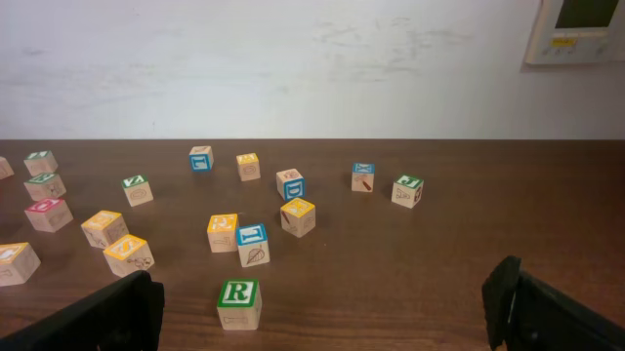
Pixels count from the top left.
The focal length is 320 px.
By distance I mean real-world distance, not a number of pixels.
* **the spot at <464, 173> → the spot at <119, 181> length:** 21.6 in
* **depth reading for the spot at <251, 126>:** 24.8 in
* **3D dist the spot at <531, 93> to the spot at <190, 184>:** 24.2 in
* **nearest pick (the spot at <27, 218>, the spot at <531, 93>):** the spot at <27, 218>
